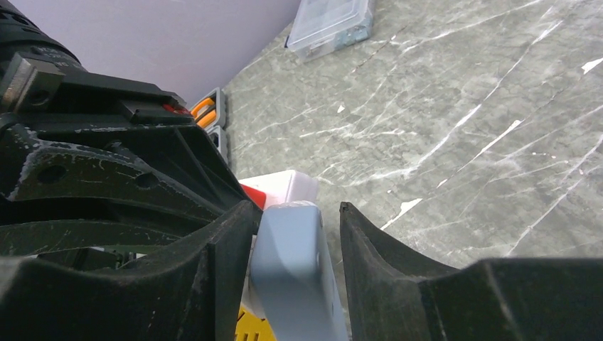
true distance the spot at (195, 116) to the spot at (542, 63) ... 56.3 cm.
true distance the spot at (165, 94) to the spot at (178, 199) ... 6.2 cm.
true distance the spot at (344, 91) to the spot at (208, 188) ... 31.4 cm.
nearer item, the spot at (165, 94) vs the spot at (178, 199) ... The spot at (178, 199).
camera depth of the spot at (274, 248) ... 12.7 cm.
